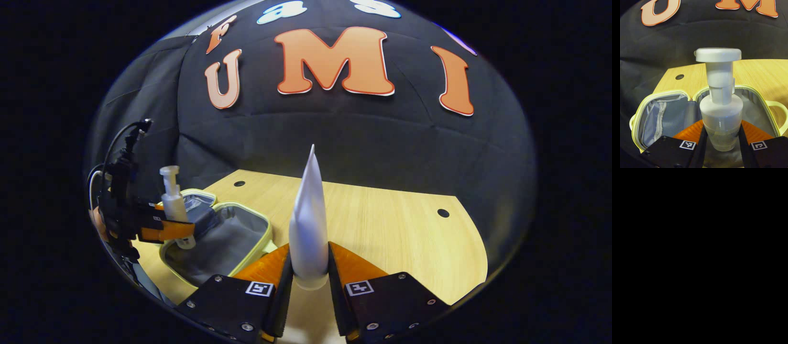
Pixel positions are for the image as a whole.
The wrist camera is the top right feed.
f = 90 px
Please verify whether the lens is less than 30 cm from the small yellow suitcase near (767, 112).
yes
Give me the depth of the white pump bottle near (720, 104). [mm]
85 mm
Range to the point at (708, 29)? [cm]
40.7 cm
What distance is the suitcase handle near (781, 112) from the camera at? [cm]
21.2 cm
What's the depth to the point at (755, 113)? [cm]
23.0 cm
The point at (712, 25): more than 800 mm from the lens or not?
no
